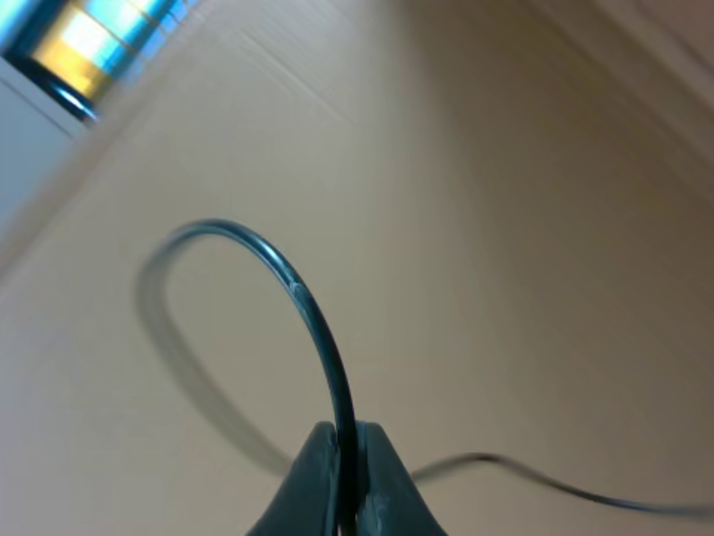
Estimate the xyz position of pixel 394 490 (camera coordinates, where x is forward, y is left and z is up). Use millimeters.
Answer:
(65, -5, -30)

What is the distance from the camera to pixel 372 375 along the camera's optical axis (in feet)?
1.379

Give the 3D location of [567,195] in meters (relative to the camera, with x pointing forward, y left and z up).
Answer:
(0.418, -0.182, 0.062)

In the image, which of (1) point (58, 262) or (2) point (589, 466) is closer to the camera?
(1) point (58, 262)

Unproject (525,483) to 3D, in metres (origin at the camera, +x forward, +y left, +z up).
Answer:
(0.437, -0.153, -0.195)

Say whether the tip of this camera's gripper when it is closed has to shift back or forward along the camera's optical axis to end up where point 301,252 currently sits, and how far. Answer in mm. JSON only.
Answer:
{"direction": "forward", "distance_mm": 318}

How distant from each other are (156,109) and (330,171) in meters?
0.161

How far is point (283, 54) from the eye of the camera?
1.363 ft

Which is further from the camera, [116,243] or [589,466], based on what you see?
[589,466]

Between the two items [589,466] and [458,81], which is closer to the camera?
[458,81]

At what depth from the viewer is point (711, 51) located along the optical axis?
1.236 ft

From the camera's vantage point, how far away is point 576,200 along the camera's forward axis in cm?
41.8

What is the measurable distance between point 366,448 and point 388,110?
14.61 inches

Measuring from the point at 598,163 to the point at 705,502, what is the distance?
0.329 m

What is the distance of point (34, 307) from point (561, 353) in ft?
1.508

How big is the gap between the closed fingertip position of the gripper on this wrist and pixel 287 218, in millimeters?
332

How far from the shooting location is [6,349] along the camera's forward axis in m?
0.406

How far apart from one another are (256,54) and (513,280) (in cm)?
29.7

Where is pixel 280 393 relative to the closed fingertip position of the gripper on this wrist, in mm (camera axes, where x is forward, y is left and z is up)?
(321, 65, -74)

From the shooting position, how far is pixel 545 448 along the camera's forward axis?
1.427ft

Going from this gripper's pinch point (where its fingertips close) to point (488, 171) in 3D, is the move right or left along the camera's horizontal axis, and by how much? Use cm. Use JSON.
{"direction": "right", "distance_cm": 11.4}

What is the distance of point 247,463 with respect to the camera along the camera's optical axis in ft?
1.374

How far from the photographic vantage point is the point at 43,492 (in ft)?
1.351

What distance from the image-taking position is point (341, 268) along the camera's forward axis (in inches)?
16.26

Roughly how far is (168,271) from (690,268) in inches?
17.94
